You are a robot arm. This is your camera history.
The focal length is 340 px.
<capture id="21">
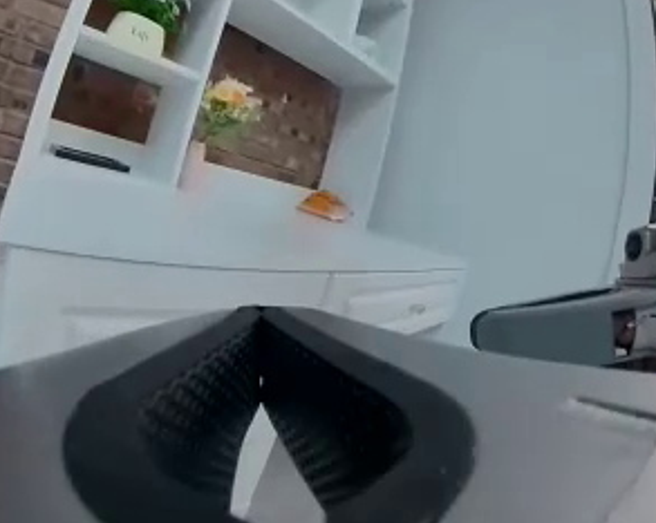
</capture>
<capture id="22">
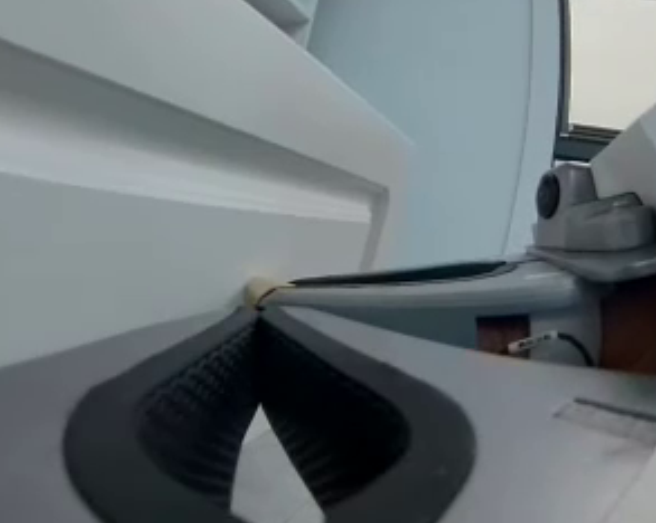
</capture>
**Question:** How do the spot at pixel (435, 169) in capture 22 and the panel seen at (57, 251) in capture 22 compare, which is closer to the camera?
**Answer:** The panel seen at (57, 251) in capture 22

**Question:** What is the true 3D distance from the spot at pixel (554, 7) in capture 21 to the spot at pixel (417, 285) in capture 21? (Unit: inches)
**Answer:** 47.8 in

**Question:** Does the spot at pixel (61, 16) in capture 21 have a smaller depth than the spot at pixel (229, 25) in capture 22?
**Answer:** No

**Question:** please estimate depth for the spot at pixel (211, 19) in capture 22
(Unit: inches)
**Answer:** 3.5 in

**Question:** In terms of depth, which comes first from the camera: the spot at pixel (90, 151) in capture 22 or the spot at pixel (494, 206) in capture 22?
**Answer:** The spot at pixel (90, 151) in capture 22

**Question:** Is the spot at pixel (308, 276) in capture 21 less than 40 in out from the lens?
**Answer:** Yes

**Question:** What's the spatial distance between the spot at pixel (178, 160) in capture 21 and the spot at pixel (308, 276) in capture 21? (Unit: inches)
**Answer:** 14.4 in

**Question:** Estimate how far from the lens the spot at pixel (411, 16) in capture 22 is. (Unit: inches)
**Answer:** 44.2 in

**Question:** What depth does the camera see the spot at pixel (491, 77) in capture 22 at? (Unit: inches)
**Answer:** 41.2 in

